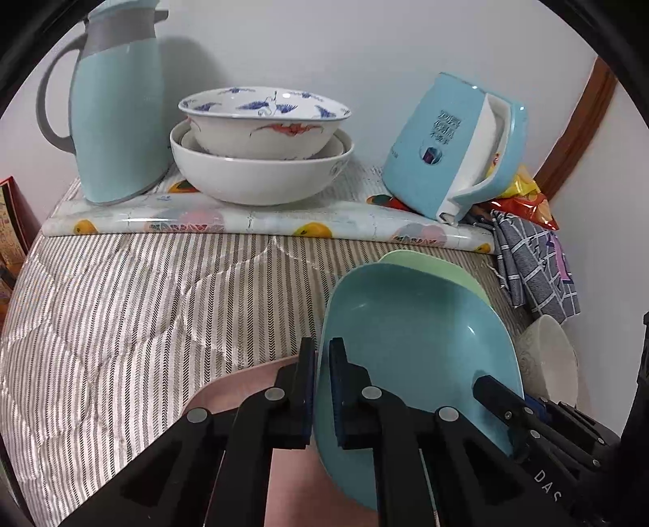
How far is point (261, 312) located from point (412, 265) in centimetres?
14.2

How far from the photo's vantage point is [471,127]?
0.20 meters

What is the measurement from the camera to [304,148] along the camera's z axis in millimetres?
193

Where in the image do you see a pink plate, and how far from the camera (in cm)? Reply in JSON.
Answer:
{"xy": [243, 389], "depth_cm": 13.4}

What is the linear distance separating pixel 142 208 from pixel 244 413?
8.73 inches

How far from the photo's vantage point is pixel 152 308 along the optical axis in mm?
166

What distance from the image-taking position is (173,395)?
0.14 metres

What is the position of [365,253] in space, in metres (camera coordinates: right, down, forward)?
(0.046, -0.029, 0.251)

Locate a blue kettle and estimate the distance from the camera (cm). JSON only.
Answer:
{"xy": [450, 146], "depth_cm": 23.2}

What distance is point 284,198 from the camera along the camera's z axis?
0.696 ft

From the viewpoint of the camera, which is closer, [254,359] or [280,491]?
[280,491]

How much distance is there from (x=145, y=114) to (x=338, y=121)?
0.20 metres

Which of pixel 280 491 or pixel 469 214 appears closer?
pixel 280 491

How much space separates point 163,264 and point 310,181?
0.486ft

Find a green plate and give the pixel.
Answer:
(434, 268)

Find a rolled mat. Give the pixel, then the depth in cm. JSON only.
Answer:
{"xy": [260, 223], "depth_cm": 21.8}

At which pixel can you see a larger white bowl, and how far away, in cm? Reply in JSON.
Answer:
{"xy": [260, 178], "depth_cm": 17.9}

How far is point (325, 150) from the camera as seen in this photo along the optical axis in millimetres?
240

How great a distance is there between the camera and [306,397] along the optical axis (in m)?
0.08

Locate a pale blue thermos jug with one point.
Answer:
(118, 114)

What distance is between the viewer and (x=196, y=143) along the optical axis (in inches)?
7.80

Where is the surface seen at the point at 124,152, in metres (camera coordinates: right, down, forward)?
(-0.203, -0.135, 0.172)

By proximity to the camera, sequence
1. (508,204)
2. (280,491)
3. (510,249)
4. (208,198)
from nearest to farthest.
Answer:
(280,491) → (208,198) → (510,249) → (508,204)
